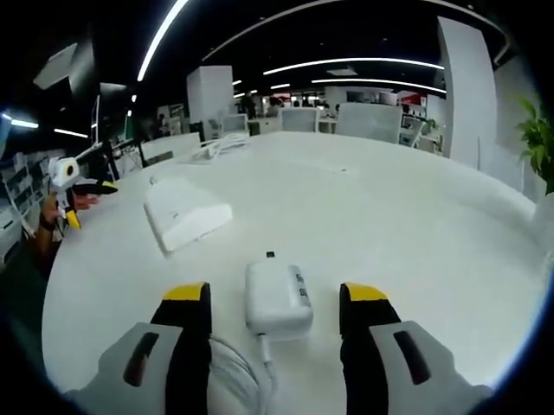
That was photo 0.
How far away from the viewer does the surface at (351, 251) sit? 16.3cm
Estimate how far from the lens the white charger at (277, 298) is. 8.9cm
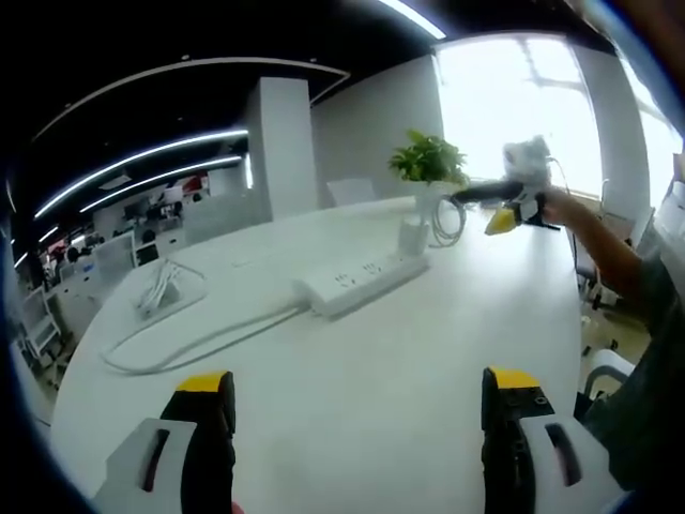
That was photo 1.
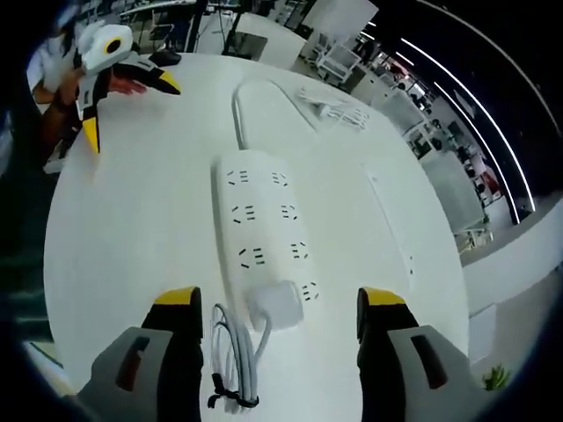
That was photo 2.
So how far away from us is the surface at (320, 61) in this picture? 202.7cm
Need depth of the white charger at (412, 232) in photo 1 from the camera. 32.7cm
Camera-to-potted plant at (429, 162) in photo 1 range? 80.3cm
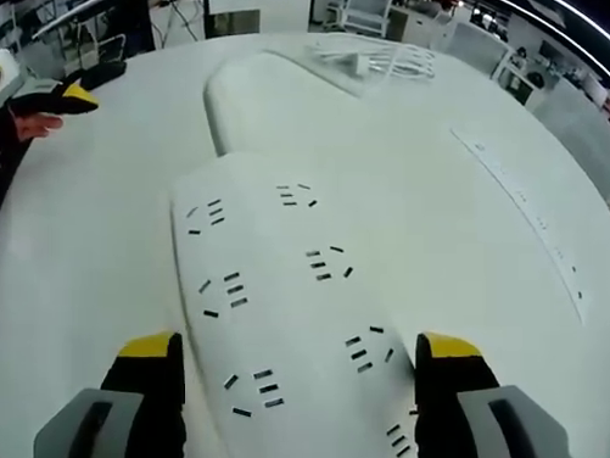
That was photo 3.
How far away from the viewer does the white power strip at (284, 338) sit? 9.9cm
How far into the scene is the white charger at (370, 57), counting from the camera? 31.9cm
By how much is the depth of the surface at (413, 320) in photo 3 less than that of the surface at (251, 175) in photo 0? 23.7cm
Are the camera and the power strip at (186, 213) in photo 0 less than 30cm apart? yep
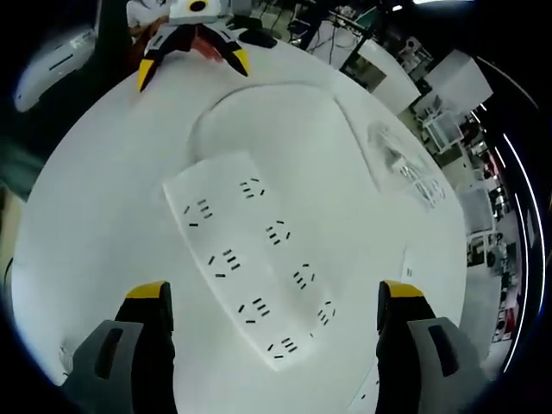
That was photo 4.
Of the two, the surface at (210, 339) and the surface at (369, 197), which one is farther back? the surface at (369, 197)
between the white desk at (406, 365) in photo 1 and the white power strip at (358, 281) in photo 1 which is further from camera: the white power strip
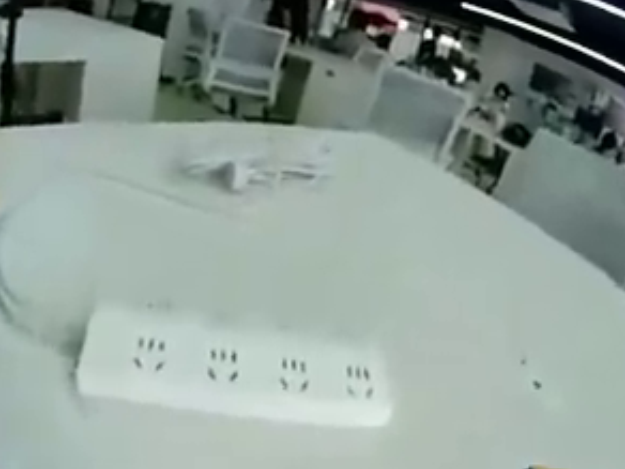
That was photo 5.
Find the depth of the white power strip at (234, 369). 26.2cm
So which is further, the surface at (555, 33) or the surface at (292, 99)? the surface at (555, 33)
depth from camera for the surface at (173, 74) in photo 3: 30.2cm
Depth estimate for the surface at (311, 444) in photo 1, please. 10.2cm
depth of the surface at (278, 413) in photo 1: 12.1cm
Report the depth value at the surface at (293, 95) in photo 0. 448.1cm
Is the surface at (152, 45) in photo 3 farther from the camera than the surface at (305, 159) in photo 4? yep
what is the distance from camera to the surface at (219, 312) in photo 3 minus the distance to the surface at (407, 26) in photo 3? -179.3cm
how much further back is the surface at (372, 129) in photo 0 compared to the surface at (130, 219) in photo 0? 65.9cm
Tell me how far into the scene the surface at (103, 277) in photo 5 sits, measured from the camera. 34.3cm
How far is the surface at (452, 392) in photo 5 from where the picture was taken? 34.6cm
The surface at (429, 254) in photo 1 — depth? 38.2cm
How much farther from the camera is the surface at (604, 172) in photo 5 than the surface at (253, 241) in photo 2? 79.9cm
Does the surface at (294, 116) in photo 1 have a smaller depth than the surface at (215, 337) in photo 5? nope
